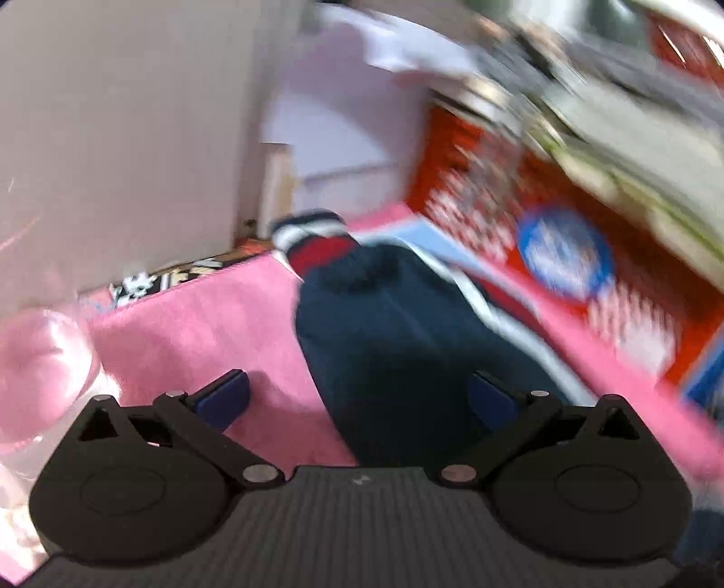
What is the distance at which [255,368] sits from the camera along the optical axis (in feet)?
0.52

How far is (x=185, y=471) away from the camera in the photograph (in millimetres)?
54

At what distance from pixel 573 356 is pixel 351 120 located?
256 mm

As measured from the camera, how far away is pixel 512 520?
0.04 meters

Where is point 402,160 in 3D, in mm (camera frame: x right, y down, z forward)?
(39, -123, 302)

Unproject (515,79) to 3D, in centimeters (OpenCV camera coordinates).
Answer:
(13.9, -19.1, 23.8)

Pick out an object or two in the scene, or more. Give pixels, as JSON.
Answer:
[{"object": "navy garment", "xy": [385, 326]}]

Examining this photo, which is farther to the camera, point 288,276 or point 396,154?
point 396,154

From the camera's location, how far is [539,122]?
0.741ft

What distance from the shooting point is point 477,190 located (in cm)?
30.9

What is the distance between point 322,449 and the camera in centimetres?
13.5

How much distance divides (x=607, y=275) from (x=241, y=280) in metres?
0.30

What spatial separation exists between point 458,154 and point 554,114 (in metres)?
0.11

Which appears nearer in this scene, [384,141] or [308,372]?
[308,372]

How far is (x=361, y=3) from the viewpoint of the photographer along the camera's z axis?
179 millimetres

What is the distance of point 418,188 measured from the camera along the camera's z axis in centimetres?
34.5

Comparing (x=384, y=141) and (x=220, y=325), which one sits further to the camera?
(x=384, y=141)

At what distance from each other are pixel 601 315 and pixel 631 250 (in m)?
0.07
